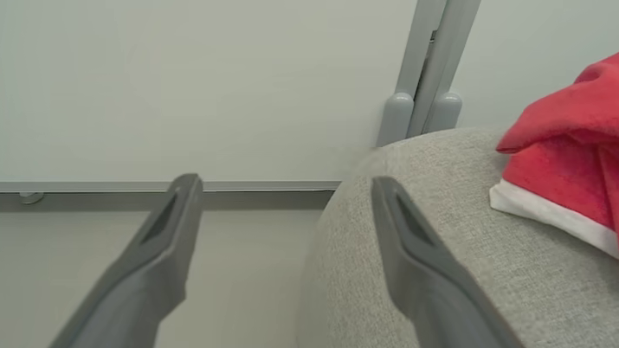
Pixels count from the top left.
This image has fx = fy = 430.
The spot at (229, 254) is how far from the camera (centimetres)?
63 centimetres
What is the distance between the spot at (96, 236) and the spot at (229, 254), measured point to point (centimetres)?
21 centimetres
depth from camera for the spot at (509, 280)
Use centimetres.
22 centimetres
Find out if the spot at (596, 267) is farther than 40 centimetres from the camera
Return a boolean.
false
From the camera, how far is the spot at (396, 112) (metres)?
0.59 metres
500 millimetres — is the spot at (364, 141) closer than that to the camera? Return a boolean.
false
